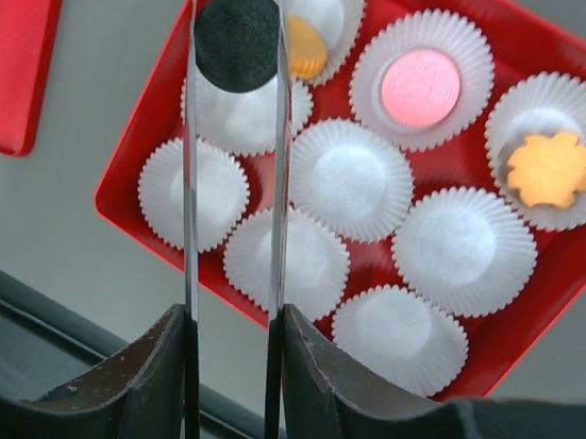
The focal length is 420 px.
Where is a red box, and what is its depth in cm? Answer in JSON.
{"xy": [504, 336], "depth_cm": 23.3}
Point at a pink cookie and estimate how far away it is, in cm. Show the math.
Location: (421, 84)
Edge pixels: (387, 71), (454, 105)
Apparent size = √((454 − 387)² + (105 − 71)²) = 75 px
Physical size ≈ 4.4 cm
Distance = focal length × physical size ÷ apparent size = 420 × 4.4 ÷ 75 = 24.6 cm
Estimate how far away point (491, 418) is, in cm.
3.3
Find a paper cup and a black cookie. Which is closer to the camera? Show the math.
Paper cup: at (464, 251), depth ≈ 24.7 cm
Black cookie: at (237, 28), depth ≈ 12.3 cm
Depths: 12.3 < 24.7
Answer: black cookie
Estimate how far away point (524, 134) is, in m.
0.232
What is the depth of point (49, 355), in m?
0.353
